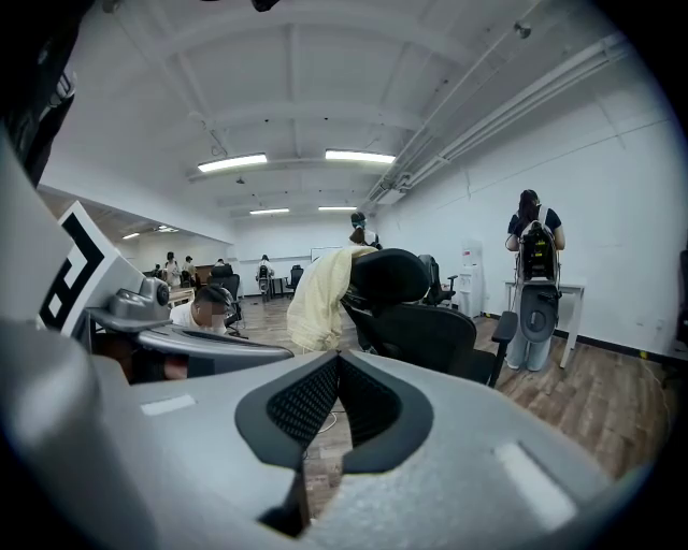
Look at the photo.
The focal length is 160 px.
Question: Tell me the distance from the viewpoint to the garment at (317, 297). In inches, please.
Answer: 10.6 inches.

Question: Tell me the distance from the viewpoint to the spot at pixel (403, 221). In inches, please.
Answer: 170.2 inches.

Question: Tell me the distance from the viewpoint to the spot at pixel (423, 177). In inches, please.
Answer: 114.1 inches.

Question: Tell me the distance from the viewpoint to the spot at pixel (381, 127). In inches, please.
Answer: 93.8 inches.

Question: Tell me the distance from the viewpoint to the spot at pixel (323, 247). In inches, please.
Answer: 202.9 inches.

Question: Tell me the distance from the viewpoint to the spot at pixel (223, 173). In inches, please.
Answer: 115.1 inches.

